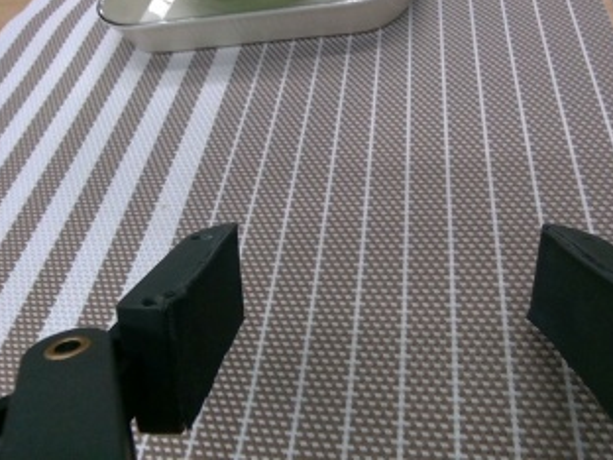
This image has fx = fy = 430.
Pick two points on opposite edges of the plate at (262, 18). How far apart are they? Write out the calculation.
Physical size ≈ 13.0 cm
Edges: (107, 19), (391, 19)
Apparent size = 391 - 107 = 284 px
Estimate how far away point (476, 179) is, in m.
0.134
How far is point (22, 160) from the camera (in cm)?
17.5
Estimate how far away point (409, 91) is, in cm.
16.0
